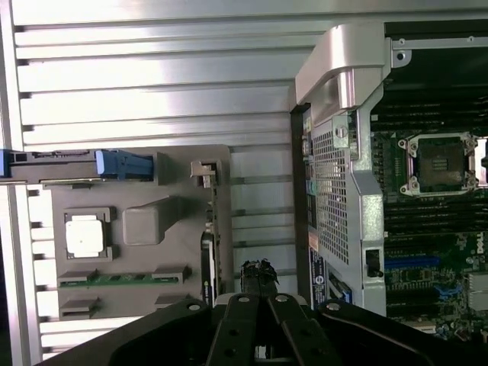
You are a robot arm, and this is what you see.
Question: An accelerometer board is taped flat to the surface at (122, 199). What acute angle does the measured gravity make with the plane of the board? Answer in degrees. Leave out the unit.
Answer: 87

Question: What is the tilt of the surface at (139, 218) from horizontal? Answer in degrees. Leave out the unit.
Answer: 0

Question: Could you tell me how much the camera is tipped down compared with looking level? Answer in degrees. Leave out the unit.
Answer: 90

